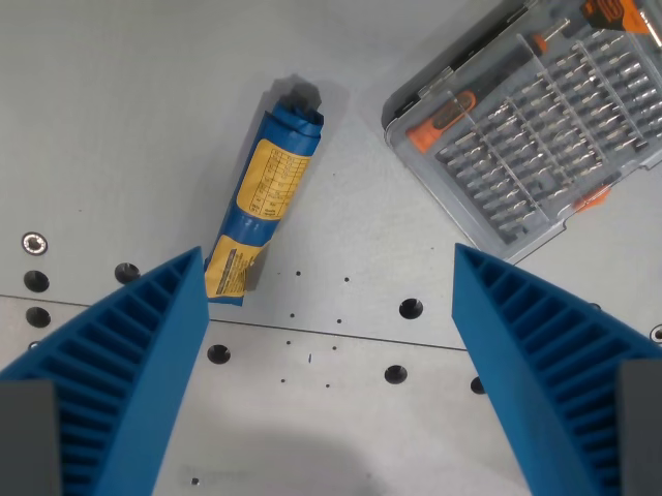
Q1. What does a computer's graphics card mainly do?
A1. It produces the images that are shown on the screen.

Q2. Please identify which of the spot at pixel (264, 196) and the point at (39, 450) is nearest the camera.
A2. The point at (39, 450).

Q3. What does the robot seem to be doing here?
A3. Possibly reaching for something on the table

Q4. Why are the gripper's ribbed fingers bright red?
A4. The ribbed fingers are actually blue, not red.

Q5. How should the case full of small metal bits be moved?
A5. Keep it level so nothing spills

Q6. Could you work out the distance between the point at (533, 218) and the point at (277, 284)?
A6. 188 millimeters.

